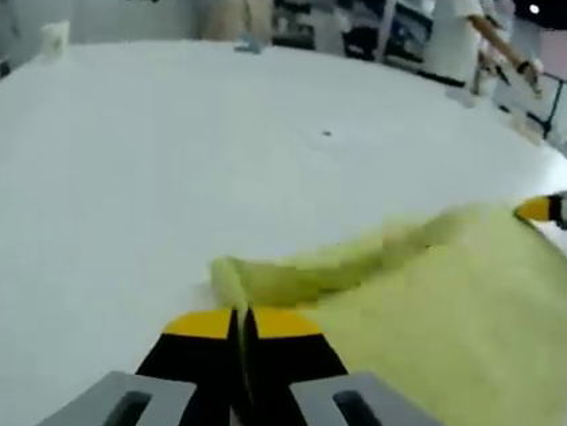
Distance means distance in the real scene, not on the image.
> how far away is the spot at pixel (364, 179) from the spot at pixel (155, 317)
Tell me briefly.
About 204 millimetres, straight-line.
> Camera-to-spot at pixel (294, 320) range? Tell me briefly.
Looks like 104 millimetres.
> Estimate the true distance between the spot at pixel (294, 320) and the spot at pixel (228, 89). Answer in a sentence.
They're about 344 millimetres apart.
